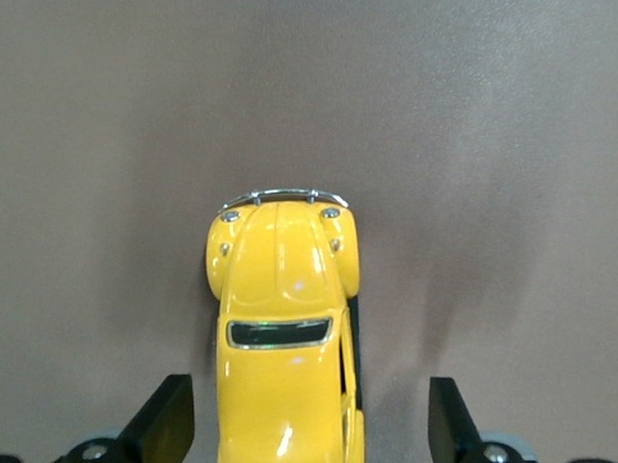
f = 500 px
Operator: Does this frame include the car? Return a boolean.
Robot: true
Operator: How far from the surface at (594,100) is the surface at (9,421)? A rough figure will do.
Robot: approximately 23 centimetres
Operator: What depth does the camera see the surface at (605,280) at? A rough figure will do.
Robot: approximately 17 centimetres
